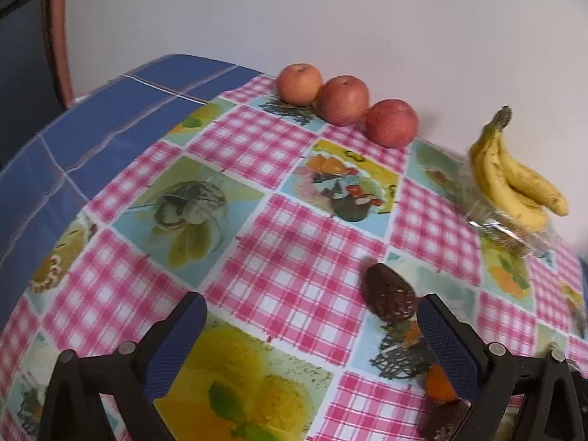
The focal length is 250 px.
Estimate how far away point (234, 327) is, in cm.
16.9
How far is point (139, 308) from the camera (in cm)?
15.7
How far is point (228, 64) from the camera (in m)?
0.42
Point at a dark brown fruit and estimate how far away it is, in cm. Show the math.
Location: (390, 294)
Edge pixels: (371, 312), (402, 277)
Apparent span = √((402 - 371)² + (312 - 277)²) = 47 px
Physical span ≈ 3.7 cm
Depth = focal length × physical span / apparent span = 250 × 3.7 / 47 = 19.7 cm
